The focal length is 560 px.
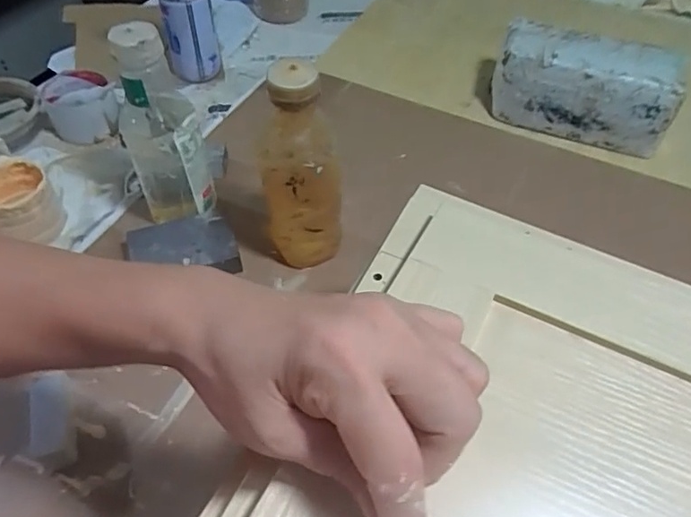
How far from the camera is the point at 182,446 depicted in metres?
0.447

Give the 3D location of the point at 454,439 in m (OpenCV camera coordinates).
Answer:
(0.038, 0.063, 0.195)

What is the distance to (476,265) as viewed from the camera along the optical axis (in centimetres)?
29.2

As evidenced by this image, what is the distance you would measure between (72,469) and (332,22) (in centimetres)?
74.9

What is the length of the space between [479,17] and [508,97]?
0.893ft

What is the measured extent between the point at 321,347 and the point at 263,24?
0.837 m

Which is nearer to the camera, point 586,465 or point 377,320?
point 377,320

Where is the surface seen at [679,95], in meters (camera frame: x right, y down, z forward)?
(0.383, -0.187, 0.627)

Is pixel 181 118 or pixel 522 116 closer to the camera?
pixel 181 118

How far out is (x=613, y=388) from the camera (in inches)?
10.09

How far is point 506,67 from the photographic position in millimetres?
684

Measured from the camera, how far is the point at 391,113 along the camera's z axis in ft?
2.408

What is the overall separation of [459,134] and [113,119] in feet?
1.434

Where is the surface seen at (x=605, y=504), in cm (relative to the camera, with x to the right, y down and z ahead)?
(10.6, 10.1, 22.6)

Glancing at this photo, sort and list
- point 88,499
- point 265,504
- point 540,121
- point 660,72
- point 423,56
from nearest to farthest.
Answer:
point 265,504, point 88,499, point 660,72, point 540,121, point 423,56

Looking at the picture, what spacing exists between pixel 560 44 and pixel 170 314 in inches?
24.50

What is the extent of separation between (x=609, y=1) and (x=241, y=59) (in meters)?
0.663

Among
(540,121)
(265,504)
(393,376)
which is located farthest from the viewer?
(540,121)

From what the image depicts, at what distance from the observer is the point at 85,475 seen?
1.419 ft

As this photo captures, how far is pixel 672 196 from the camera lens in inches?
24.77

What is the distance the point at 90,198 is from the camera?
625mm

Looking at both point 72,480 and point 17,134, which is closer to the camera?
point 72,480

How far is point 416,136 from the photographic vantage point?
70.2 cm
